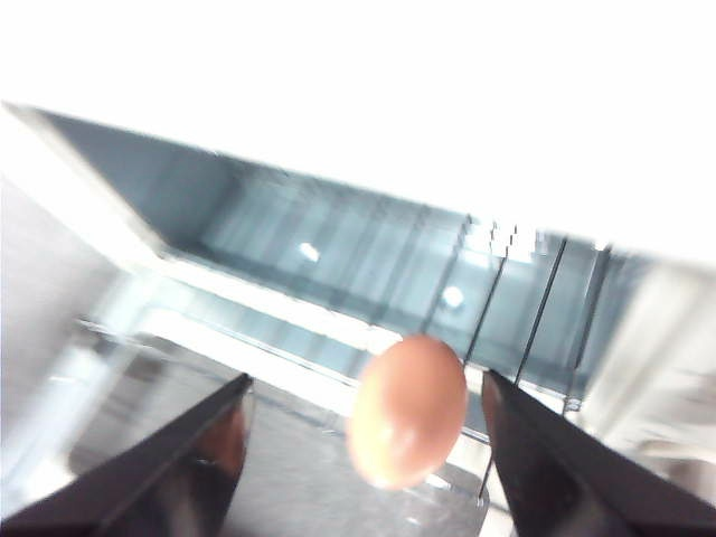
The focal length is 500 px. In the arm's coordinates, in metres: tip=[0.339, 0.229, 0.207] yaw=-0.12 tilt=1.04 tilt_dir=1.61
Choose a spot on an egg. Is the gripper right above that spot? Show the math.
Egg: pixel (408, 408)
Where the gripper would land: (423, 474)
Gap right in the image ≈ -0.004 m
Gap up in the image ≈ 0.021 m
Image right, in the arm's axes = (cos(yaw), sin(yaw)) = (cos(-0.12), sin(-0.12)) = (0.993, -0.120)
Image up, in the arm's axes = (-sin(yaw), cos(yaw)) = (0.120, 0.993)
Move = gap right * image right + gap up * image up = -0.004 * (0.993, -0.120) + 0.021 * (0.120, 0.993) = (-0.001, 0.021) m
Goal = tip + move = (0.339, 0.229) + (-0.001, 0.021) = (0.338, 0.250) m
Length of the move = sqrt((-0.001)^2 + 0.021^2) = 0.021 m
Lined up (within 0.02 m)? 0.021 >= 0.02, so no
